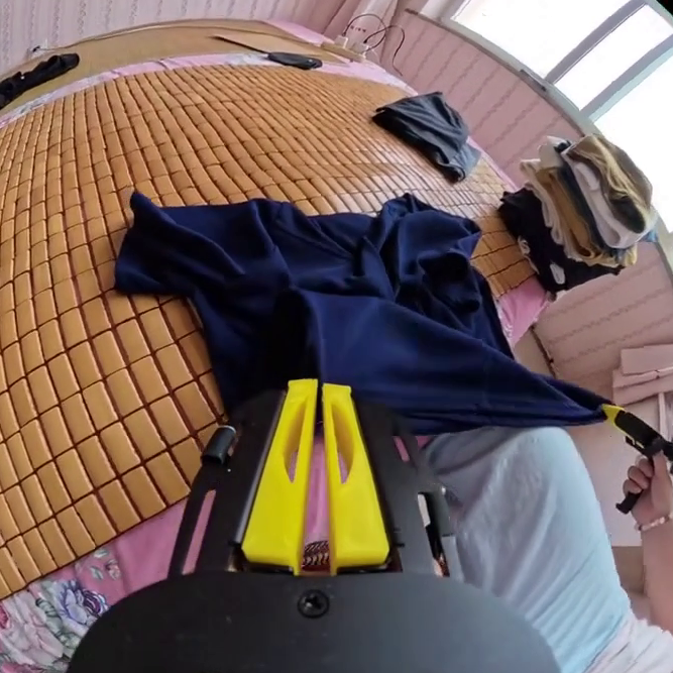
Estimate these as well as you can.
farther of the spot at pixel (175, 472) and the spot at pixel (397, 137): spot at pixel (397, 137)
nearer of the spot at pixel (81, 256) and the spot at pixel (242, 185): spot at pixel (81, 256)
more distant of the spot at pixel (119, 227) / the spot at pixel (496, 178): spot at pixel (496, 178)
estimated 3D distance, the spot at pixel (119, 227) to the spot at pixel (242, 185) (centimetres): 19.0
